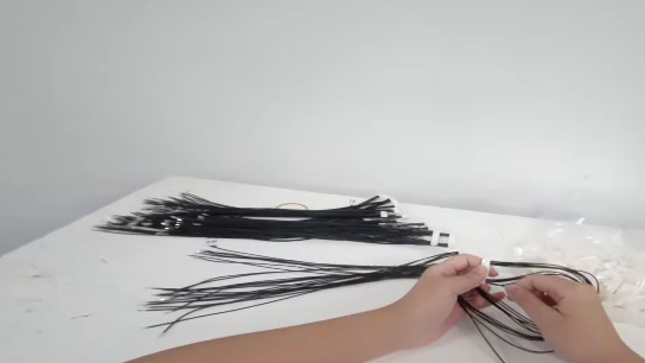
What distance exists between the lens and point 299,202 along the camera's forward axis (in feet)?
1.980

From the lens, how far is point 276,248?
494 mm

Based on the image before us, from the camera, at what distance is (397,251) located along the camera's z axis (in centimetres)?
45.9

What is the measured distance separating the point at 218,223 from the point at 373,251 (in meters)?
0.211

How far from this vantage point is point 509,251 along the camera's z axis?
16.97 inches

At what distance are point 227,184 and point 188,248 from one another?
0.612ft

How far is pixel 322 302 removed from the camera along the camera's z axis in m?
0.371

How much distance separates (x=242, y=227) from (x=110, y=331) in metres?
0.193

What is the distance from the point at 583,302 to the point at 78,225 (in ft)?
1.920

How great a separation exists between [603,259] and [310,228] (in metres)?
0.395

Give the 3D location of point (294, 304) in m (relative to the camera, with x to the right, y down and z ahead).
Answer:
(-0.025, 0.155, 0.379)

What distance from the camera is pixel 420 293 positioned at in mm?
324

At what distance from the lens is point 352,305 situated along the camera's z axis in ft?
1.134

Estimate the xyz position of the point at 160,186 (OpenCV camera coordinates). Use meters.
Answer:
(-0.230, 0.012, 0.684)

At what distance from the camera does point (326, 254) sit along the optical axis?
46.9 cm

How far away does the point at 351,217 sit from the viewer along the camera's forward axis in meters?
0.544

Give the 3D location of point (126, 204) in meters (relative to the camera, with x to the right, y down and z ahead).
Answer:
(-0.247, 0.043, 0.621)
